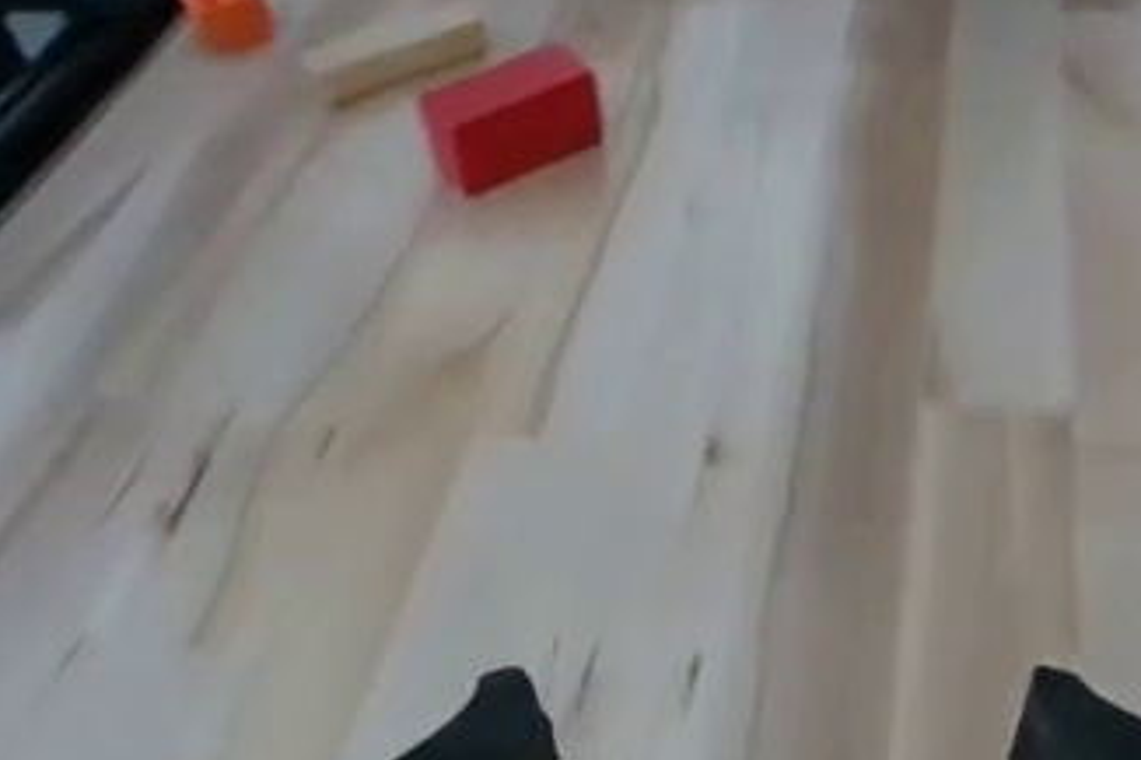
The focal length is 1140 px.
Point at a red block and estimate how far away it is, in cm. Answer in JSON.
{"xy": [512, 120], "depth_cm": 41.0}
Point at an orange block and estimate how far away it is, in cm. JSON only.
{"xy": [225, 5], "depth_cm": 49.7}
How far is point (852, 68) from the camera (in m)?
0.46
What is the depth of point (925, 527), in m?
0.31
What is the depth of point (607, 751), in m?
0.27
